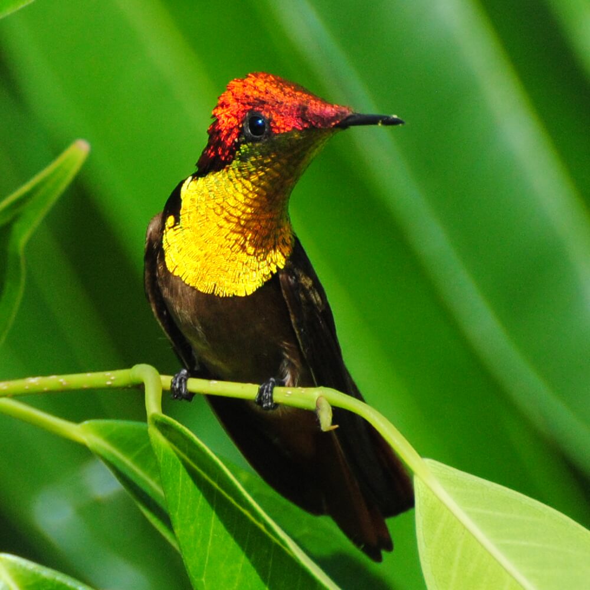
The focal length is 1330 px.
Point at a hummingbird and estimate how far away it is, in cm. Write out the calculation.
Position in the image: (268, 305)
Endpoints: (219, 97), (371, 557)
Size in pixels = √((371 − 219)² + (557 − 97)²) = 484 px
Actual size ≈ 7.4 cm
Distance from the camera = focal length × actual size ÷ size in pixels = 1330 × 7.4 ÷ 484 = 20.3 cm
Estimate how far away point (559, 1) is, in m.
0.228
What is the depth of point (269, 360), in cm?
21.5
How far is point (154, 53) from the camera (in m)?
0.204
